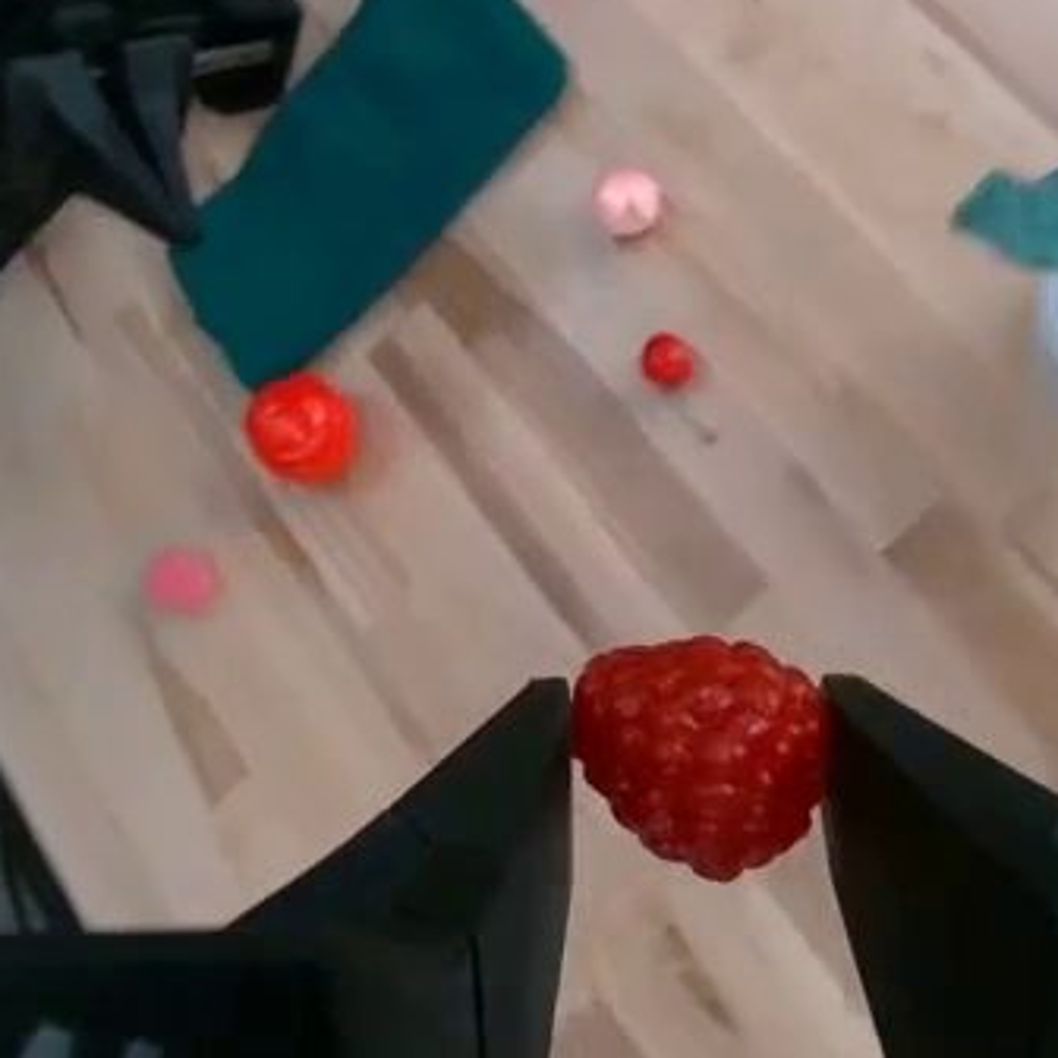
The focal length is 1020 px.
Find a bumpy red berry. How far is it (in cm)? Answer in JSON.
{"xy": [700, 750], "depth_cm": 9.5}
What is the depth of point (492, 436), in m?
0.498
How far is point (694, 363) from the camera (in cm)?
46.8
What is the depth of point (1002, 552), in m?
0.422
